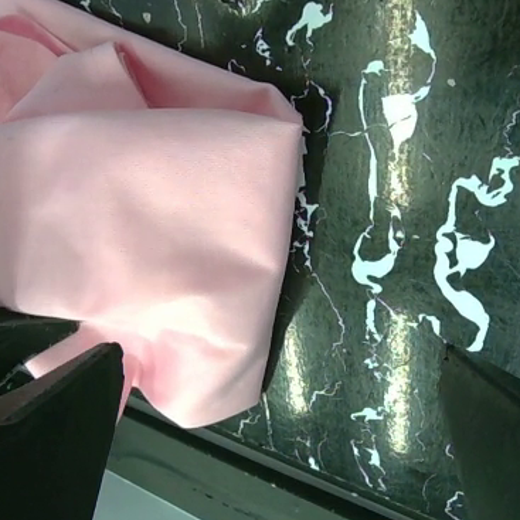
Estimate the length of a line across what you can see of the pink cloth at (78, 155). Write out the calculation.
Real size ≈ 13.3 cm
Edges: (24, 310), (123, 31)
Size in the image = √((123 − 24)² + (310 − 31)²) = 296 px
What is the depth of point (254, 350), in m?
0.293
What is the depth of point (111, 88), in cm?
24.0
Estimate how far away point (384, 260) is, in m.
0.249
